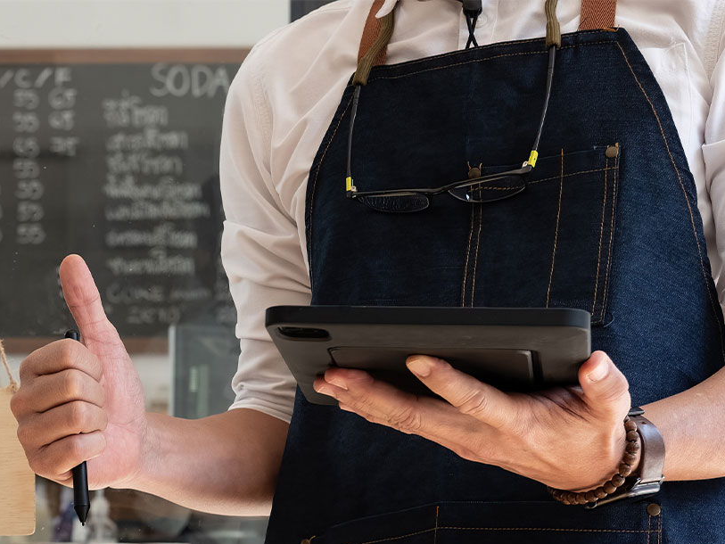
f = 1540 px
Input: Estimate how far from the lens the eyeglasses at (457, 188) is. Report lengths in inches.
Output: 47.5 in.
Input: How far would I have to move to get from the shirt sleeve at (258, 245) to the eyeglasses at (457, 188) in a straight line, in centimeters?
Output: 23.9 cm.
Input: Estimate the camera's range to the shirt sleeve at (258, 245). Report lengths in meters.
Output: 1.390 m.
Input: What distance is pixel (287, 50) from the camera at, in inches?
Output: 54.3 in.
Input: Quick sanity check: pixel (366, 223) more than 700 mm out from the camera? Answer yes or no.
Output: Yes.
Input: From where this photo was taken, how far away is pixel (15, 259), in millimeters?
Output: 2052 mm.
